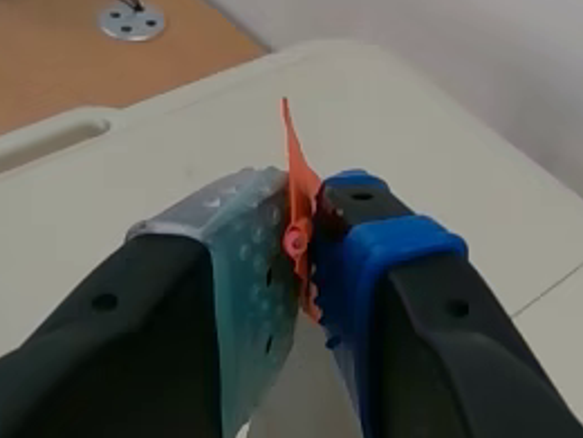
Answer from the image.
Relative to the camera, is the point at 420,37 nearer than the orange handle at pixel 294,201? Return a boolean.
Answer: false
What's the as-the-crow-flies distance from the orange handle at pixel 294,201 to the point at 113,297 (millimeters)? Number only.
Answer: 41
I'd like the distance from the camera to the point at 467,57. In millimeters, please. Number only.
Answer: 781
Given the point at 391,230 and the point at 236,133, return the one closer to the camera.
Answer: point at 391,230
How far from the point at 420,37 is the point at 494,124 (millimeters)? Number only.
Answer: 110
